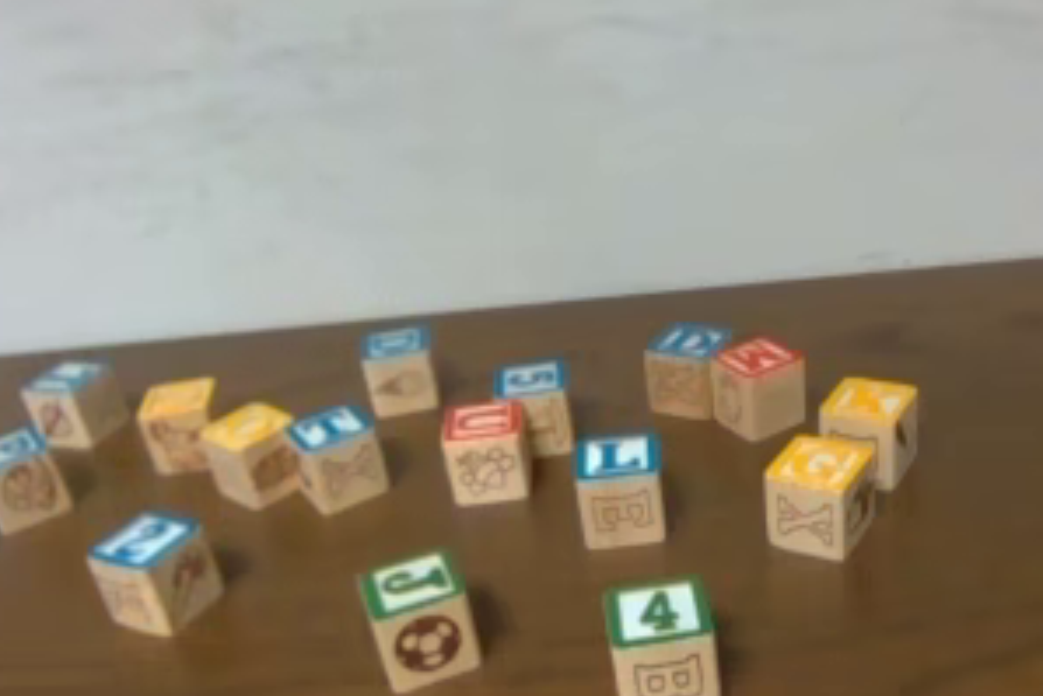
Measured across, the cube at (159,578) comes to 3.7cm.
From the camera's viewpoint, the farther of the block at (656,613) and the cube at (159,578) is the cube.
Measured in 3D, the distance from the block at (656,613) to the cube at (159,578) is 18.1cm.
